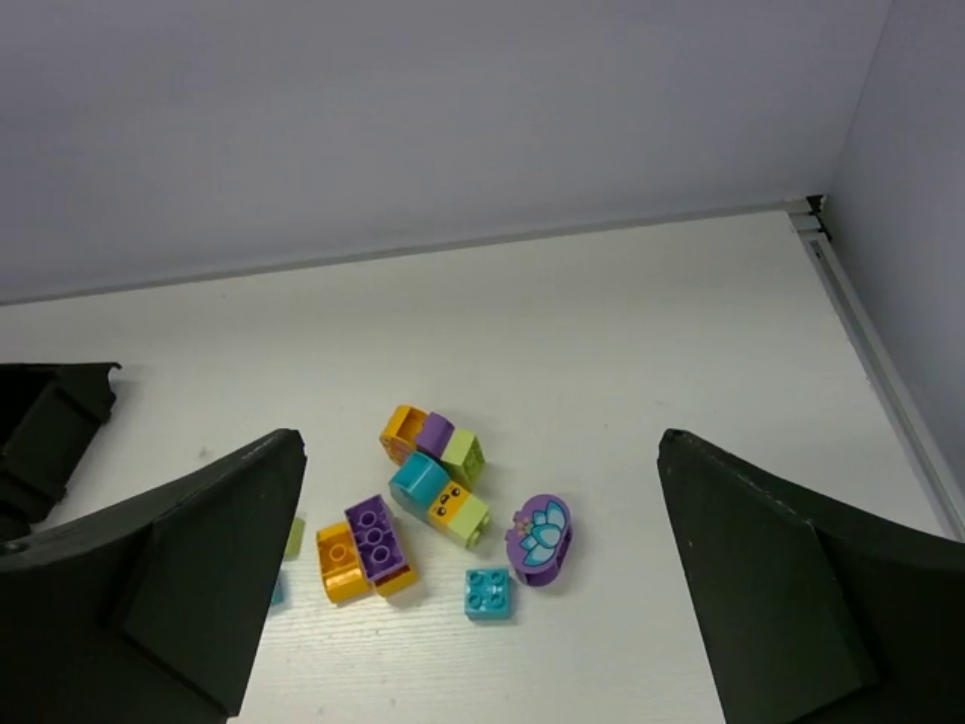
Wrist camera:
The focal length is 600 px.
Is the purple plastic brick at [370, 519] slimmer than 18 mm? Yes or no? No.
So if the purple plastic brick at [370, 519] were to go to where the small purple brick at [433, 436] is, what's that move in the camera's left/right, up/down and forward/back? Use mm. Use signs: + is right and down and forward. [50, -65, 5]
